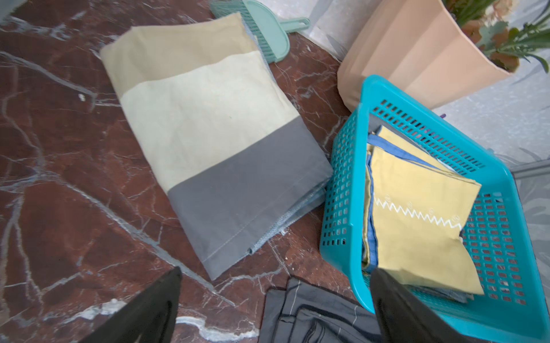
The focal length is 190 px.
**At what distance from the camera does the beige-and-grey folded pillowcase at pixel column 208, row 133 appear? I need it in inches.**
approximately 9.3 inches

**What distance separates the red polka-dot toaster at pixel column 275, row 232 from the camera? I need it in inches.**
I can't find the red polka-dot toaster in this picture.

